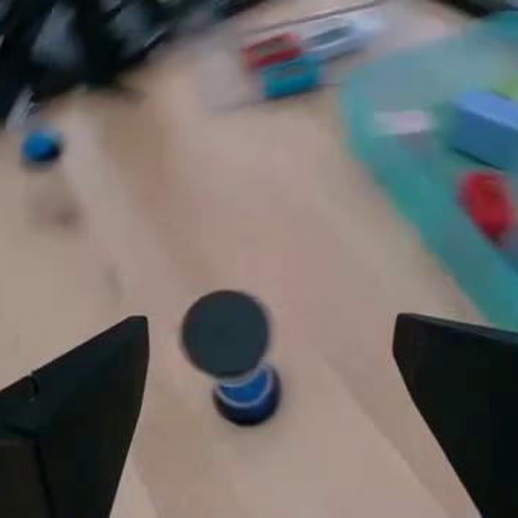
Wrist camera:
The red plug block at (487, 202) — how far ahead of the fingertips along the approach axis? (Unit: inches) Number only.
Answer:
8.1
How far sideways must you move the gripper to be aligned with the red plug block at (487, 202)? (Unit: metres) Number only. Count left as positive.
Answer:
-0.156
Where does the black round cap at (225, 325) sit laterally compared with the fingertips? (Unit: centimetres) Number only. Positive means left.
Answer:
1.5
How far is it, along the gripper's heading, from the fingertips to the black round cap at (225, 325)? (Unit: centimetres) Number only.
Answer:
11.6
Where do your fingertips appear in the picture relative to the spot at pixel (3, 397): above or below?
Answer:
above
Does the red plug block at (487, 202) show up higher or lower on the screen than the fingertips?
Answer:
higher
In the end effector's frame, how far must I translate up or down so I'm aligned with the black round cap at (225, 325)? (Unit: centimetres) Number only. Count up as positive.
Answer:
-6.1
